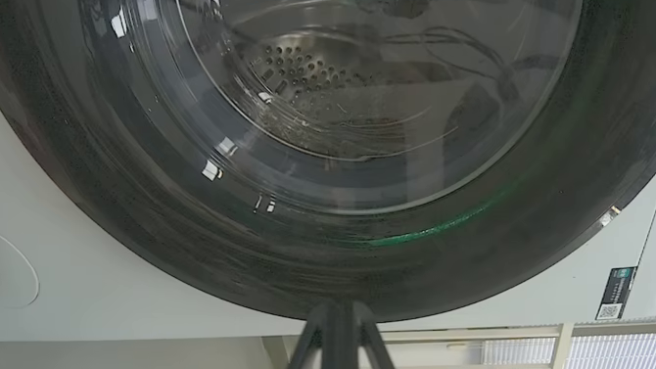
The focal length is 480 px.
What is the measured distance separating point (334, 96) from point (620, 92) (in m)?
0.207

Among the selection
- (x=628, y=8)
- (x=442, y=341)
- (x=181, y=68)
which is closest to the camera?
(x=628, y=8)

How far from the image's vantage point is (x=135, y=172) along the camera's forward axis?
371mm

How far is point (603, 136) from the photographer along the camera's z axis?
32.6 centimetres

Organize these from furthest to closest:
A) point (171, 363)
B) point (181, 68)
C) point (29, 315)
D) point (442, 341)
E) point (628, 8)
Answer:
1. point (442, 341)
2. point (171, 363)
3. point (29, 315)
4. point (181, 68)
5. point (628, 8)

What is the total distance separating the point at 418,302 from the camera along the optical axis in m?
0.397

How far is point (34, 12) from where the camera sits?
1.058 ft

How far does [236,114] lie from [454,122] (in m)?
0.177

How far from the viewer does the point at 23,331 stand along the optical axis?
20.54 inches

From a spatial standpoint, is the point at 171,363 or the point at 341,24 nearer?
the point at 341,24

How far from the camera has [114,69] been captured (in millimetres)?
348

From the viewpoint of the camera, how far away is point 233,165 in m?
0.412

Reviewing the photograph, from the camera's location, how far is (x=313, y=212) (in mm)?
401

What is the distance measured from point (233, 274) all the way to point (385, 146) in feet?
0.552

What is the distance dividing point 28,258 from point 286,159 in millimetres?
274

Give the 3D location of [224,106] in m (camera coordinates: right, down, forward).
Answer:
(-0.082, -0.061, 0.407)

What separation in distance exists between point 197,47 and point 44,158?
141 millimetres

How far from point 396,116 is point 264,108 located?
0.108 metres

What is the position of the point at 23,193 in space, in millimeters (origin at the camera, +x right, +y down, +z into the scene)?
(-263, 9, 427)

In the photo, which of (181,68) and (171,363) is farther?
(171,363)

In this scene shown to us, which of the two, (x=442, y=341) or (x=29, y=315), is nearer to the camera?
(x=29, y=315)

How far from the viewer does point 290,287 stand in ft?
1.335

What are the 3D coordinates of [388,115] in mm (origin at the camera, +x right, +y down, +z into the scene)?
(51, -54, 397)
